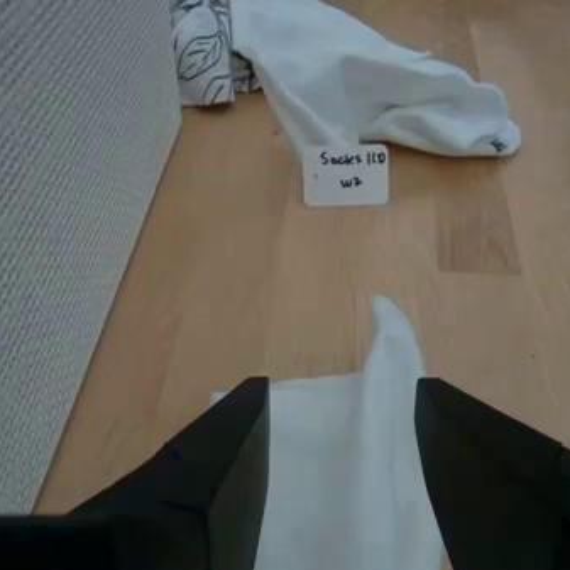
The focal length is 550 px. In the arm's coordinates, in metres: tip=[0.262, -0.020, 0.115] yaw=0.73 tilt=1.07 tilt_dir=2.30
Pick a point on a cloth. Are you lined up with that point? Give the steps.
Cloth: pixel (349, 550)
Where the gripper would land if lowered straight down: (327, 558)
Offset right in the picture ≈ 0.008 m
Offset up in the picture ≈ 0.004 m
Picture right, in the arm's axes = (cos(yaw), sin(yaw)) = (cos(0.73), sin(0.73)) = (0.745, 0.667)
Picture up, in the arm's axes = (-sin(yaw), cos(yaw)) = (-0.667, 0.745)
Move = offset right · picture right + offset up · picture up = 0.008 · (0.745, 0.667) + 0.004 · (-0.667, 0.745) = (0.003, 0.008) m
New position = tip + move = (0.262, -0.020) + (0.003, 0.008) = (0.265, -0.012) m
Distance to move = √(0.003² + 0.008²) = 0.009 m
Lined up (within 0.02 m)? 0.009 < 0.02, so yes
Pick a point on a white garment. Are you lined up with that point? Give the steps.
White garment: pixel (356, 90)
Where the gripper would land if lowered straight down: (327, 558)
Offset right in the picture ≈ 0.024 m
Offset up in the picture ≈ 0.253 m
Picture right, in the arm's axes = (cos(yaw), sin(yaw)) = (cos(0.73), sin(0.73)) = (0.745, 0.667)
Picture up, in the arm's axes = (-sin(yaw), cos(yaw)) = (-0.667, 0.745)
Move = offset right · picture right + offset up · picture up = 0.024 · (0.745, 0.667) + 0.253 · (-0.667, 0.745) = (-0.151, 0.204) m
New position = tip + move = (0.262, -0.020) + (-0.151, 0.204) = (0.111, 0.184) m
Distance to move = √((-0.151)² + 0.204²) = 0.254 m
Lined up (within 0.02 m)? 0.254 ≥ 0.02, so no
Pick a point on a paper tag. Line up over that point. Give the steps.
Paper tag: pixel (345, 169)
Where the gripper would land if lowered straight down: (327, 558)
Offset right in the picture ≈ 0.017 m
Offset up in the picture ≈ 0.213 m
Picture right, in the arm's axes = (cos(yaw), sin(yaw)) = (cos(0.73), sin(0.73)) = (0.745, 0.667)
Picture up, in the arm's axes = (-sin(yaw), cos(yaw)) = (-0.667, 0.745)
Move = offset right · picture right + offset up · picture up = 0.017 · (0.745, 0.667) + 0.213 · (-0.667, 0.745) = (-0.129, 0.170) m
New position = tip + move = (0.262, -0.020) + (-0.129, 0.170) = (0.133, 0.150) m
Distance to move = √((-0.129)² + 0.170²) = 0.213 m
Lined up before the move (within 0.02 m)? 0.213 ≥ 0.02, so no
